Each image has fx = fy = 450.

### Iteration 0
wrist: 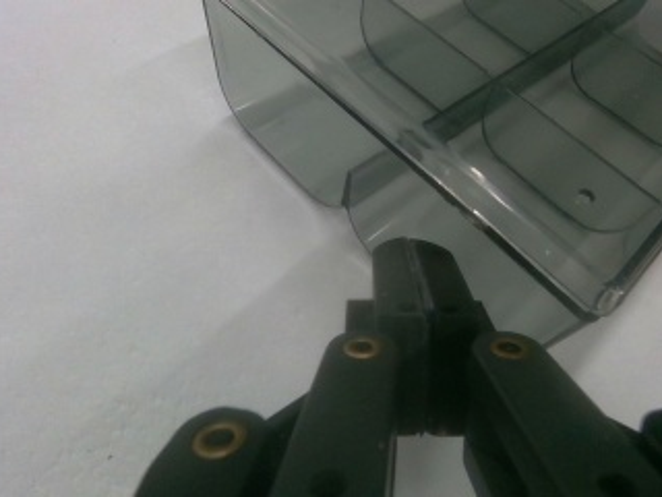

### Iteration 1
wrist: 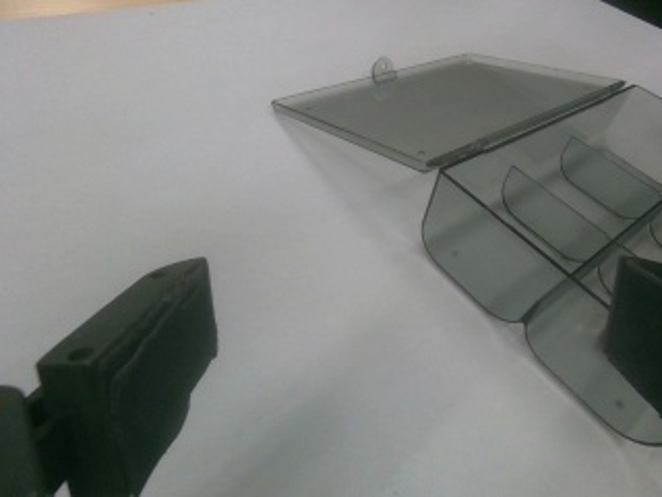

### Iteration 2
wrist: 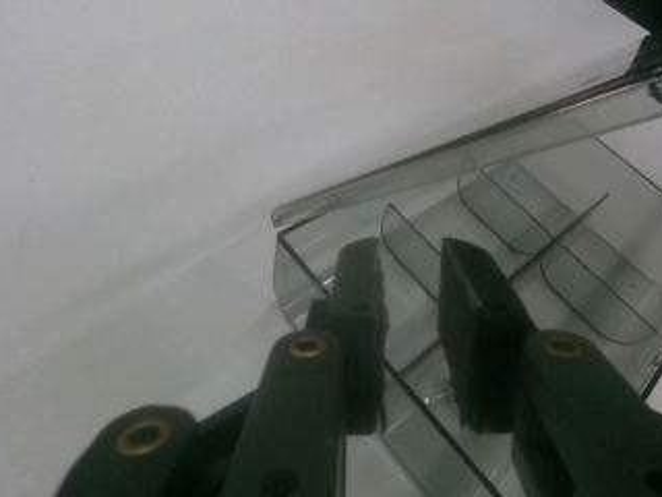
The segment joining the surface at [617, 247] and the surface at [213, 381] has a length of 22.6 cm.
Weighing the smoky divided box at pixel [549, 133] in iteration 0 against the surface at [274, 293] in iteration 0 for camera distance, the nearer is the surface at [274, 293] in iteration 0.
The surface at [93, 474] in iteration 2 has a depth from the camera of 5.4 cm.
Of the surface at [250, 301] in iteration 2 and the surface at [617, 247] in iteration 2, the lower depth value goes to the surface at [250, 301] in iteration 2.
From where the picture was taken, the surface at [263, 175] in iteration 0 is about 14.1 cm away.
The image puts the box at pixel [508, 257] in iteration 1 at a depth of 16.3 cm.
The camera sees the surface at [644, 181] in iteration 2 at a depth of 21.5 cm.
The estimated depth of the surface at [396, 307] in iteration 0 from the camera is 7.6 cm.
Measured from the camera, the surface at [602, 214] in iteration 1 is 23.9 cm away.
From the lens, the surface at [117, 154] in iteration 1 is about 22.2 cm away.
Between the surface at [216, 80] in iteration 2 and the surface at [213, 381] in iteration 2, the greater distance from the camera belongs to the surface at [216, 80] in iteration 2.
